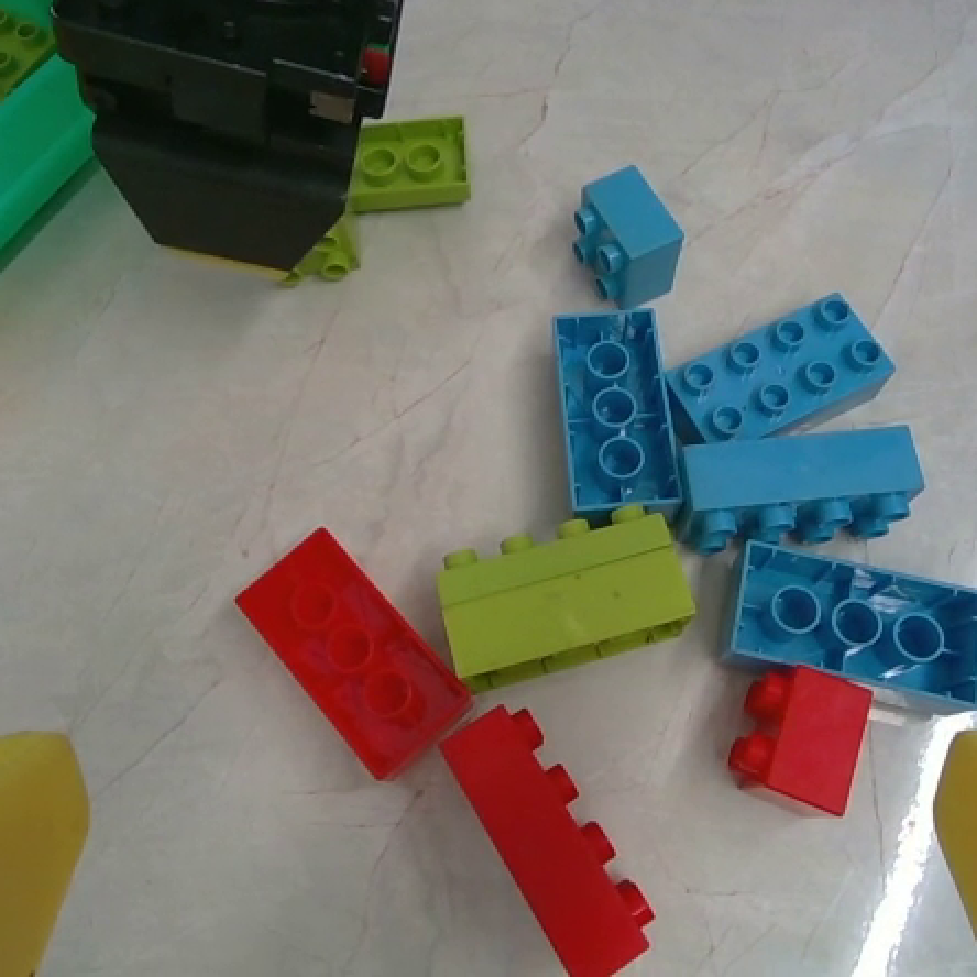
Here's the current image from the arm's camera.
From the camera's view, to reach the blue lego seen at [619, 447], which way must the red lego seen at [355, 656] travel horizontally?
Right

Moving the blue lego seen at [619, 447] toward the red lego seen at [355, 656]: up or down, as seen in the picture?
Down

Hey, is the blue brick seen at [630, 234] more than 30 centimetres away from the gripper's fingertips if you measure in a straight line? (Y/N)
N

After a forward step of 40 centimetres, would the gripper's fingertips sit short of the blue lego seen at [619, 447]? (Y/N)
N

